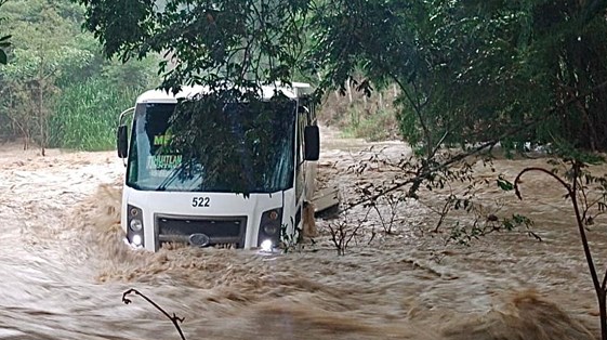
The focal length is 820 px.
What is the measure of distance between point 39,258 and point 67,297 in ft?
9.55

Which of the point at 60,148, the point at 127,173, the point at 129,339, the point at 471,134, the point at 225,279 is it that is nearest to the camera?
the point at 129,339

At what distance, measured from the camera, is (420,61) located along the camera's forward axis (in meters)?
7.76

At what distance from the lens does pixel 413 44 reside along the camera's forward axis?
25.0 ft

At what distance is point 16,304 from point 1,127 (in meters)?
12.7

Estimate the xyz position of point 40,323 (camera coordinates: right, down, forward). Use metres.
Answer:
(-1.32, 0.77, 4.12)

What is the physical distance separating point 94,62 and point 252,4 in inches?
461

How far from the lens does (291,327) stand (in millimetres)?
3972

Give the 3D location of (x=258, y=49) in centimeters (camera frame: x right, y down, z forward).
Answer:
(-37, -98, 665)

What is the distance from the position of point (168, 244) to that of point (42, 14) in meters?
10.5

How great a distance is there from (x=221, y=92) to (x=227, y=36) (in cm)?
45

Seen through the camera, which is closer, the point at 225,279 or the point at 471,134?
the point at 225,279

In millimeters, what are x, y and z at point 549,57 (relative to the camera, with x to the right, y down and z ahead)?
(2675, -1220, 8989)

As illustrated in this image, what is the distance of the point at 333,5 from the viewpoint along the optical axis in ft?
23.5

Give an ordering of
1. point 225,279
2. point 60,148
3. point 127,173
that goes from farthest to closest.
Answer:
point 60,148
point 127,173
point 225,279

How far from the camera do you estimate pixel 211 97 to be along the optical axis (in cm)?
636

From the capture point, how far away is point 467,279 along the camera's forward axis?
6318 millimetres

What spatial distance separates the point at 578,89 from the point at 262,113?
670 cm

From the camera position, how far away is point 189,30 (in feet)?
21.3

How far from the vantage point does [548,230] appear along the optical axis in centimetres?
837

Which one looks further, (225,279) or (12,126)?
(12,126)

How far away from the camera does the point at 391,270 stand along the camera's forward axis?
6.83m

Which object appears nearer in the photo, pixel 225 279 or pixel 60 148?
pixel 225 279
